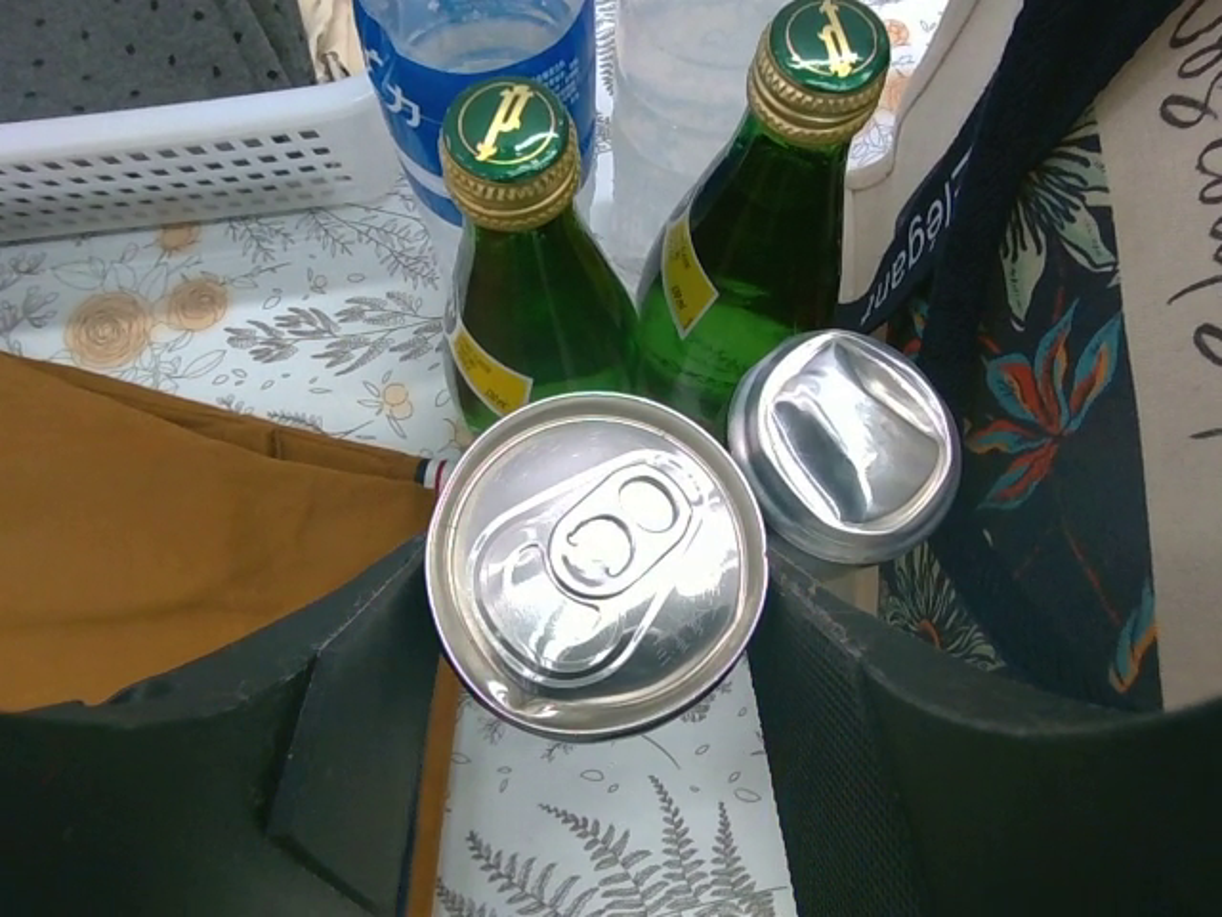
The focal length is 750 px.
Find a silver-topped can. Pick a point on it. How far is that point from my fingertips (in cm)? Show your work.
Where the fingertips would meet: at (589, 556), depth: about 14.9 cm
Silver-topped can: at (596, 564), depth: about 11.6 cm
Ahead = object depth - fingertip depth = 11.6 - 14.9 = -3.3 cm
Right of the fingertips: about 0.1 cm
Down from the fingertips: about -0.3 cm
Total distance = sqrt(ahead^2 + right^2 + down^2) = sqrt((-3.3)^2 + 0.1^2 + (-0.3)^2) = 3.3 cm
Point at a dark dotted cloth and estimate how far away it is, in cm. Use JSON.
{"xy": [73, 56], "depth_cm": 31.2}
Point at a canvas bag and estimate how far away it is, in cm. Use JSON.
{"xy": [1127, 182], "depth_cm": 17.0}
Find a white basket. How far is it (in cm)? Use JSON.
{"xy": [302, 148], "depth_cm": 28.3}
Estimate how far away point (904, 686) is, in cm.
7.7
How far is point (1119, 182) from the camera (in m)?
0.173
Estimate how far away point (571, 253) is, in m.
0.181
